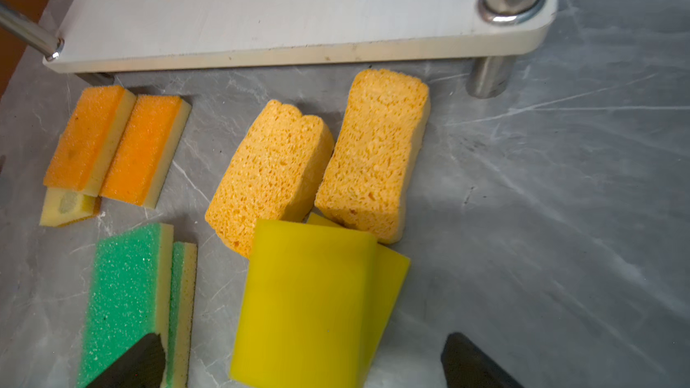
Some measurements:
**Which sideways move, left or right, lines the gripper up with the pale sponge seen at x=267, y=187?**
Left

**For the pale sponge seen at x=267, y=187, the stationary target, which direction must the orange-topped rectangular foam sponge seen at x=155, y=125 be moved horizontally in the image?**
Right

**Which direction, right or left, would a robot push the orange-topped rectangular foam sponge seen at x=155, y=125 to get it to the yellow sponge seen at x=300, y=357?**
Right

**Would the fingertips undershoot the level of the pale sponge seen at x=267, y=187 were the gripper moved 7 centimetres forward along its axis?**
Yes

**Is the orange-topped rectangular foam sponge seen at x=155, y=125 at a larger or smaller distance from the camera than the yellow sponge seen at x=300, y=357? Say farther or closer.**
Farther

